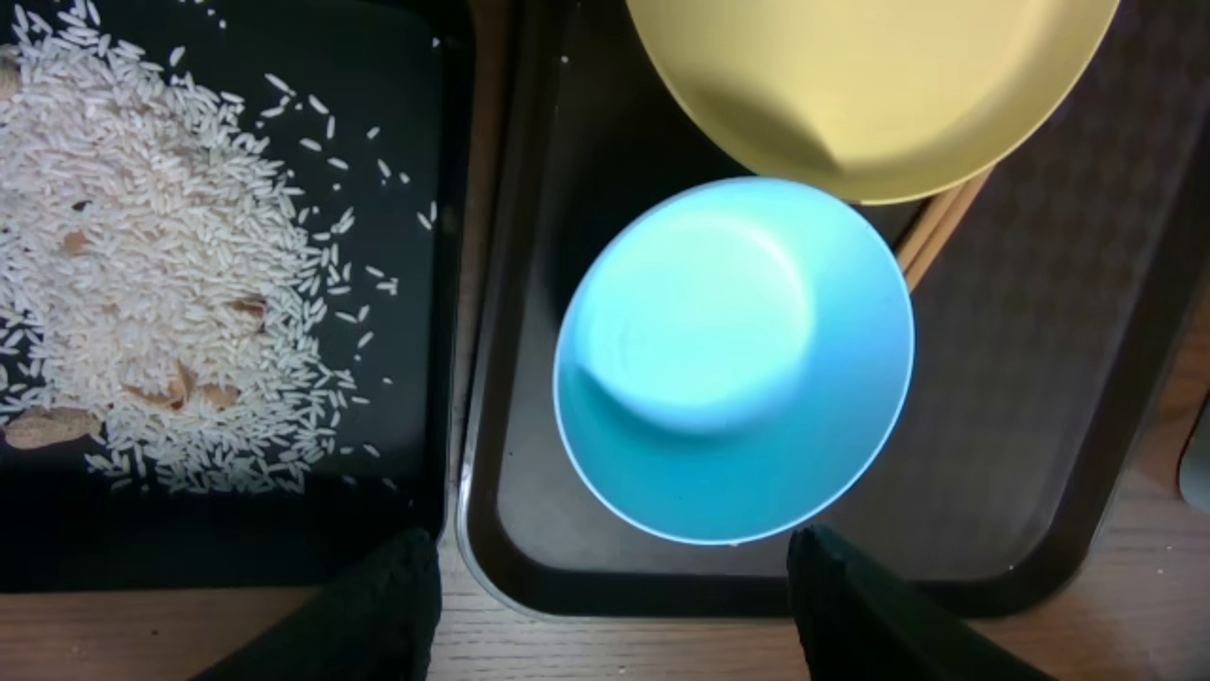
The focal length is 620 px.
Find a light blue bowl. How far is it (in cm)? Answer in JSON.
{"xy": [738, 337], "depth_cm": 23.7}
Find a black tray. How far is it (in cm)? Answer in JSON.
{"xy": [1052, 296], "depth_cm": 26.6}
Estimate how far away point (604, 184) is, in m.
0.21
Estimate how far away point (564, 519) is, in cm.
24.8
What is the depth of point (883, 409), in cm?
21.2
